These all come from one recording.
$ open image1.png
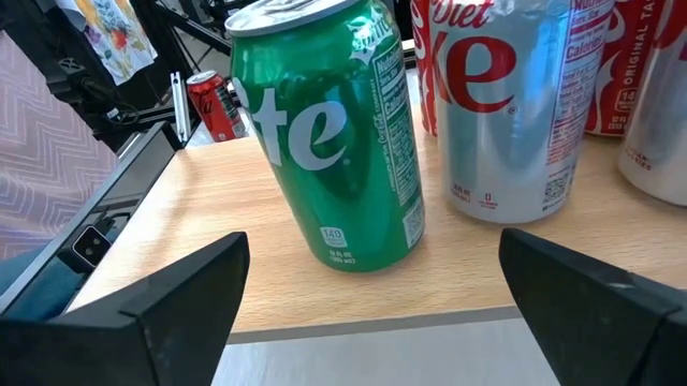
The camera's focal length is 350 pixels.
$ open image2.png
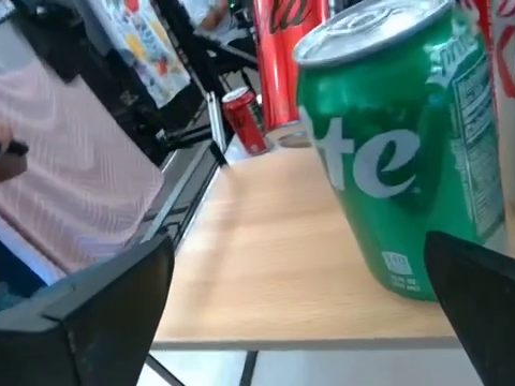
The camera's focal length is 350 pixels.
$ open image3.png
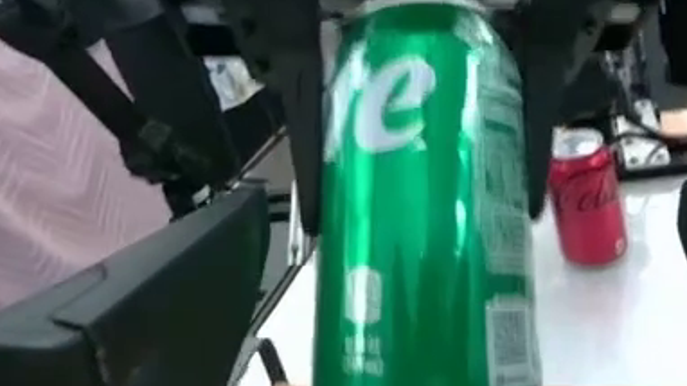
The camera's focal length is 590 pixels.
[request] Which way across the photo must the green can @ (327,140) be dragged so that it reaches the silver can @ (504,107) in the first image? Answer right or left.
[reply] right
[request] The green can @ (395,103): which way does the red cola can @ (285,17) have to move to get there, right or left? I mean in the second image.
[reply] right
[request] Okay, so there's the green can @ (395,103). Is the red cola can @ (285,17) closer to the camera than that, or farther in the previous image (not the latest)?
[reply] farther
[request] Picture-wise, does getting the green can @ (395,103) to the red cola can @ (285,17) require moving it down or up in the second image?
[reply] up
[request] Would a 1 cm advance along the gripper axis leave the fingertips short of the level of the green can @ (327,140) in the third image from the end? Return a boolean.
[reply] true
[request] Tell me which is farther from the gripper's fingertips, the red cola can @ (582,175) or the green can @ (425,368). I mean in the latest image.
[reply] red cola can
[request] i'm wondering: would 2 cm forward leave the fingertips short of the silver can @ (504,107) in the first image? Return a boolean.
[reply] true
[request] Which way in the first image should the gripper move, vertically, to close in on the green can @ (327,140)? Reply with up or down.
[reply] up
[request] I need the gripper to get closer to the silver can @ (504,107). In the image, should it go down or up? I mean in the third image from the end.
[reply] up
